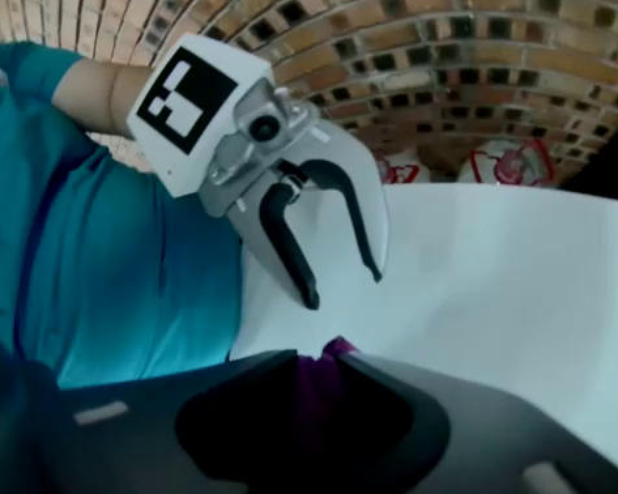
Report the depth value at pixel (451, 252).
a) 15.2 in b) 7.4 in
b) 7.4 in
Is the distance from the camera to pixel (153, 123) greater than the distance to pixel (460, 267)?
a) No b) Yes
a) No
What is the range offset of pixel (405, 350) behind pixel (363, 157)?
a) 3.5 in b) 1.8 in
a) 3.5 in
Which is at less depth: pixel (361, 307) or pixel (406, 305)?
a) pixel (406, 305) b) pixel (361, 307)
a) pixel (406, 305)
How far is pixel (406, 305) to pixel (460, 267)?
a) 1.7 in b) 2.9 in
b) 2.9 in
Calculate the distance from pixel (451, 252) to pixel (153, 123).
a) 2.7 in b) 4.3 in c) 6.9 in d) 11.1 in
d) 11.1 in
